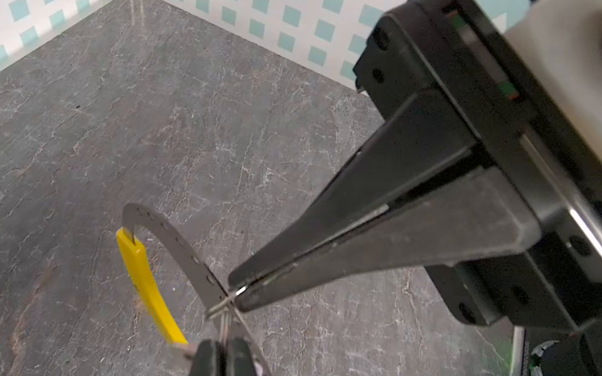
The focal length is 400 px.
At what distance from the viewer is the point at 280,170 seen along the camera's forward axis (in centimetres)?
52.1

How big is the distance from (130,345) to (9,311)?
12.1 cm

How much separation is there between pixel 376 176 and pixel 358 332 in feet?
1.122

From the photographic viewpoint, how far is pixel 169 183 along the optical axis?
0.468 metres

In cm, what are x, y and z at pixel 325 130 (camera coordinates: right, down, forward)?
(2.9, -7.9, 58.0)

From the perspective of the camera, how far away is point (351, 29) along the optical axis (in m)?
0.632

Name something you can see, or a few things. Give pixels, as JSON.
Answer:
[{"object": "keyring", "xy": [145, 280]}]

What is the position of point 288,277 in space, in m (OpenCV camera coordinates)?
(-0.005, 0.024, 0.120)

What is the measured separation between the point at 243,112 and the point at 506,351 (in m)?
0.385

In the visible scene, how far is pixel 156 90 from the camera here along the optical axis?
54.5cm

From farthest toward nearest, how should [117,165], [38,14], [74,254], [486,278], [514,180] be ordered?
[38,14] > [117,165] > [74,254] > [486,278] > [514,180]

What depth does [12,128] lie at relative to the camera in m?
0.449

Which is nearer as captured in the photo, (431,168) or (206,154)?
(431,168)

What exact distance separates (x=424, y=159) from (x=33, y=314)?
0.390 m

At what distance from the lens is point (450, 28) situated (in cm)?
12.5

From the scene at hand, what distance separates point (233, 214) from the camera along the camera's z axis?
0.468 metres

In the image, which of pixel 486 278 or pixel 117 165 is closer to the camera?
pixel 486 278

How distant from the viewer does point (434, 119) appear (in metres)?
0.120
